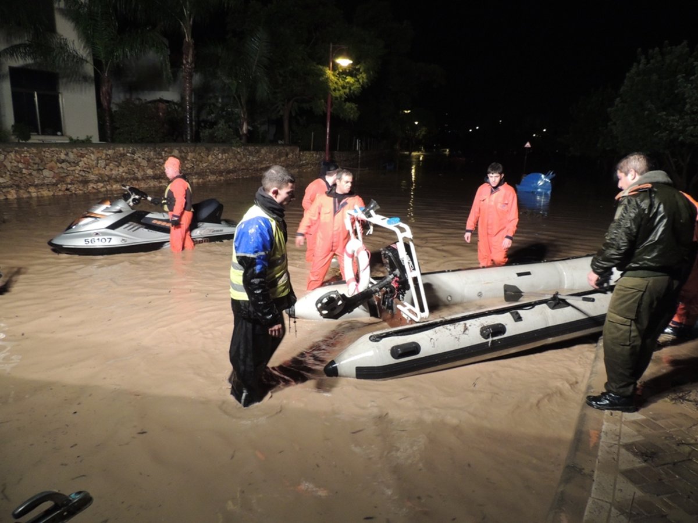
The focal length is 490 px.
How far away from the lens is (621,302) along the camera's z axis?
355cm

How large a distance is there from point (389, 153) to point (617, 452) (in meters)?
47.0

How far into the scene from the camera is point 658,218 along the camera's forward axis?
338 centimetres

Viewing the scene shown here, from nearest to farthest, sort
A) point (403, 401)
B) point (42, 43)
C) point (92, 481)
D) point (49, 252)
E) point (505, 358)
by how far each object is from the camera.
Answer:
point (92, 481) → point (403, 401) → point (505, 358) → point (49, 252) → point (42, 43)

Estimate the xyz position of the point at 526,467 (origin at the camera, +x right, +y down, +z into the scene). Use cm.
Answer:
(116, 134, 318)

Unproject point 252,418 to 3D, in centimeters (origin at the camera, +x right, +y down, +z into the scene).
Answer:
(-71, 116, 361)

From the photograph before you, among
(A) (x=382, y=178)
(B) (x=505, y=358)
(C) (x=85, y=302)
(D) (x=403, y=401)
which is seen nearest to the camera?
(D) (x=403, y=401)

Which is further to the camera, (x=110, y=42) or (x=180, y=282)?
(x=110, y=42)

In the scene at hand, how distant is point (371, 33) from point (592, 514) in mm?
28603

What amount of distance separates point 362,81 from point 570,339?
23.5 metres

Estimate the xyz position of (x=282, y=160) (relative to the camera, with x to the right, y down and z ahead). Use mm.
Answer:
(-3396, -5221, 25141)

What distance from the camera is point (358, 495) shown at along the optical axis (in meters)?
2.92

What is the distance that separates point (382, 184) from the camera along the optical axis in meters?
21.5

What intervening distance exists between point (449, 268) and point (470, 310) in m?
2.04

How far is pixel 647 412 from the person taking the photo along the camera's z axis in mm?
3658

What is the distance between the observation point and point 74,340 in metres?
4.76

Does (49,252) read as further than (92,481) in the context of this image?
Yes

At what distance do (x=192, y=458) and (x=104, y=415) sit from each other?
2.93 feet

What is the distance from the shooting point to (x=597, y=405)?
366 cm

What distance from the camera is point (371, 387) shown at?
4.12m

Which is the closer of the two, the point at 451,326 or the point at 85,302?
the point at 451,326

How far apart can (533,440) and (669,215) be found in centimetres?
182

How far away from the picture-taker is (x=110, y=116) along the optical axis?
17844mm
